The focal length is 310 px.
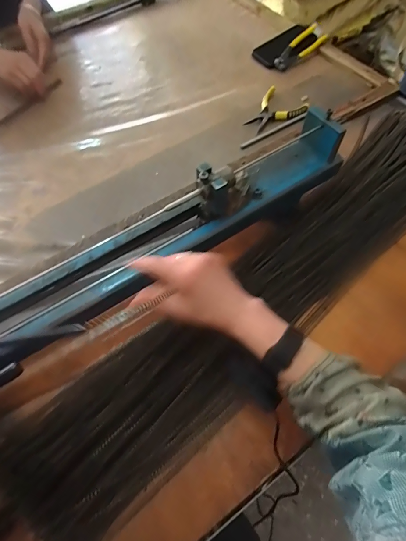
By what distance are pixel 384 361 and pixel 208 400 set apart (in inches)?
10.40

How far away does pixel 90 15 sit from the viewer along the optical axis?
0.929 m

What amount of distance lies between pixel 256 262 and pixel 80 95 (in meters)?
0.593

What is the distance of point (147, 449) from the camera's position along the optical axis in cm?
39.6

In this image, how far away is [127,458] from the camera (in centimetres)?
38.9

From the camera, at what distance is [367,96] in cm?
69.7

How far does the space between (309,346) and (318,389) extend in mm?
46

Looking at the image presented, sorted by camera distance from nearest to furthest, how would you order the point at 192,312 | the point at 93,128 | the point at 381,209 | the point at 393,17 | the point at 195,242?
the point at 192,312 → the point at 195,242 → the point at 381,209 → the point at 93,128 → the point at 393,17

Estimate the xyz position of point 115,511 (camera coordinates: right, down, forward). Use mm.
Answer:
(-101, 279, 365)

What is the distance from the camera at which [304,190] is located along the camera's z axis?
0.531m

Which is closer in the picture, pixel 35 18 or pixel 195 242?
pixel 195 242

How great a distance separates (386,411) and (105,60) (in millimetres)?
946

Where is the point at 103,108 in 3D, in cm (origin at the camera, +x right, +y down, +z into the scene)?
(-23.2, -37.6, 73.1)

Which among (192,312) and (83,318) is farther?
(83,318)

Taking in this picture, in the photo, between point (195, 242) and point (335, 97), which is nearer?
point (195, 242)

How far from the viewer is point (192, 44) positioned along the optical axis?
808 mm

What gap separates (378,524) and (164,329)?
0.290 m

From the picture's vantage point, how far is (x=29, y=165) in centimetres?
61.8

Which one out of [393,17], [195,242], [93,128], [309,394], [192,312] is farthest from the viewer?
[393,17]

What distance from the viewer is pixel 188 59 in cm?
79.5

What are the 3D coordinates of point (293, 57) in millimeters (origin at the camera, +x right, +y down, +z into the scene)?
(229, -541, 798)

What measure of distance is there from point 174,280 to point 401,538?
270 mm

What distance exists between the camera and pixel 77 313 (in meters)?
0.416
